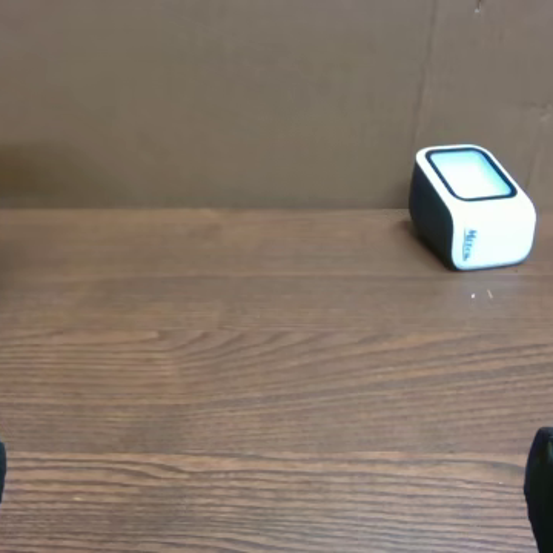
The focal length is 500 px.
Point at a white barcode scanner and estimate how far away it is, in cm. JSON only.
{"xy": [472, 212], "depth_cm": 45.9}
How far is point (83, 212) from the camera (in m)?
0.60
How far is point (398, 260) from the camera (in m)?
0.50
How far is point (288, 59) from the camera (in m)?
0.54
